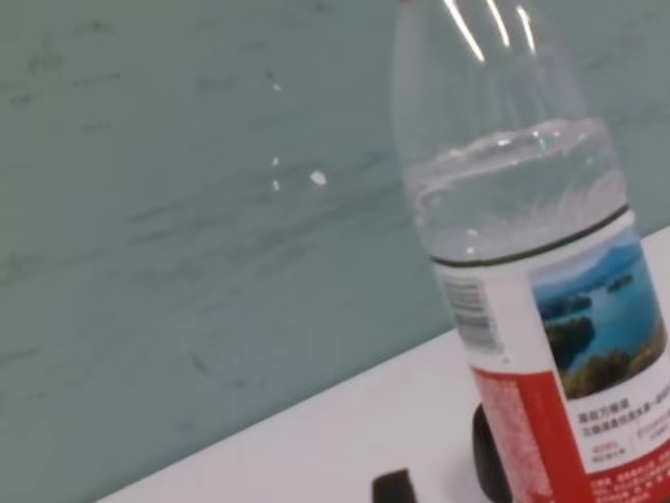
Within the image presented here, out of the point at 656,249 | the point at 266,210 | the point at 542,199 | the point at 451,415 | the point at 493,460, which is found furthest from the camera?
the point at 656,249

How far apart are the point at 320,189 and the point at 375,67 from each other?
81mm

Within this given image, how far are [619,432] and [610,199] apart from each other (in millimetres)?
68

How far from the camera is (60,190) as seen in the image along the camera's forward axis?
1.657 feet

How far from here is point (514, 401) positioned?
276mm

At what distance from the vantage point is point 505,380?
0.274 metres

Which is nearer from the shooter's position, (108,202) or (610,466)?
(610,466)

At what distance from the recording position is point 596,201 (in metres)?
0.258

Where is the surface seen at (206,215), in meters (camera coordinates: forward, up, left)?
(0.534, 0.021, 0.073)

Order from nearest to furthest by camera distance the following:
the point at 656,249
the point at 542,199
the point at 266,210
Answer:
the point at 542,199 → the point at 266,210 → the point at 656,249

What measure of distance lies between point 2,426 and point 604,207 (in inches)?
14.56

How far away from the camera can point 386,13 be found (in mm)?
561

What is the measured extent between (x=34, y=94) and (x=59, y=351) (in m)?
0.137

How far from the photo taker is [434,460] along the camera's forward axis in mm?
435

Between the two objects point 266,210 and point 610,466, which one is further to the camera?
point 266,210

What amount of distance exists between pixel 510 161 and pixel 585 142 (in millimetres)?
23

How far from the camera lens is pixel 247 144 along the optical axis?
21.21 inches

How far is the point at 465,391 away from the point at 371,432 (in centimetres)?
5.6

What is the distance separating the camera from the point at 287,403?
56.3cm

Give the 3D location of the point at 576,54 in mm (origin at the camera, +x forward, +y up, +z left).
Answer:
(612, 130, -159)

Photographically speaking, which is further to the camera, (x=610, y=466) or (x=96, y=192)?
(x=96, y=192)

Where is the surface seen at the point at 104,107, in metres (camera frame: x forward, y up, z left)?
(0.509, 0.077, 0.123)

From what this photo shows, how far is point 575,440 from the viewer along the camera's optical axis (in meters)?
0.269
